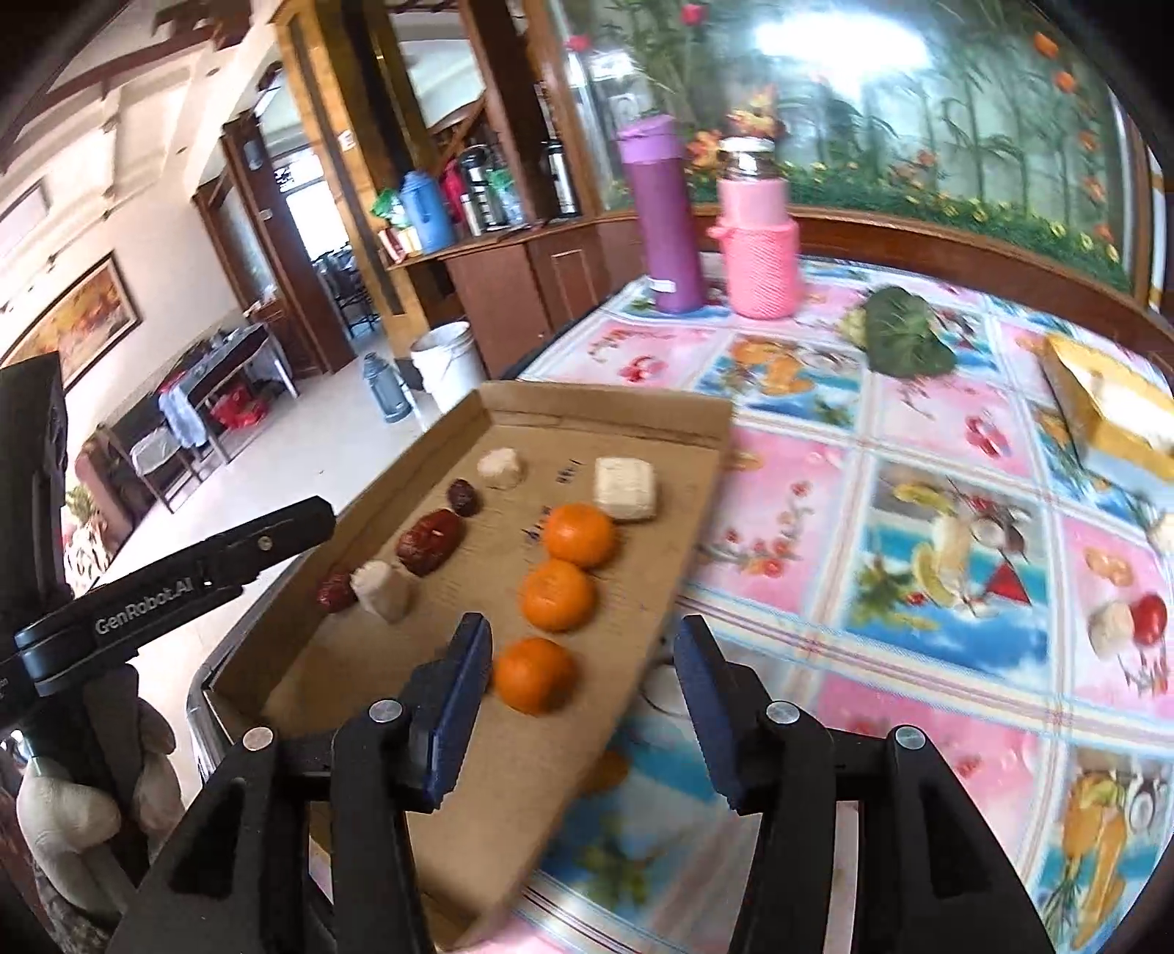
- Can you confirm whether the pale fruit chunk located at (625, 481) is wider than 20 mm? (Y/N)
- Y
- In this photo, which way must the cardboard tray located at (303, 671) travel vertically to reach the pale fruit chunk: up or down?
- up
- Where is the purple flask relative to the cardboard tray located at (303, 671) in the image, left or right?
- right
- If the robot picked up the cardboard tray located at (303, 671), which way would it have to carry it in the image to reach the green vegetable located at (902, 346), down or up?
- up
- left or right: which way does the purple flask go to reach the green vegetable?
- right
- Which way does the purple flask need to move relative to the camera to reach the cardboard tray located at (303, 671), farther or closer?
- closer
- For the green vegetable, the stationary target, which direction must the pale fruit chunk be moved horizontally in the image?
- right
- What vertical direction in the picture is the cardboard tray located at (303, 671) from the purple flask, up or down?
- down
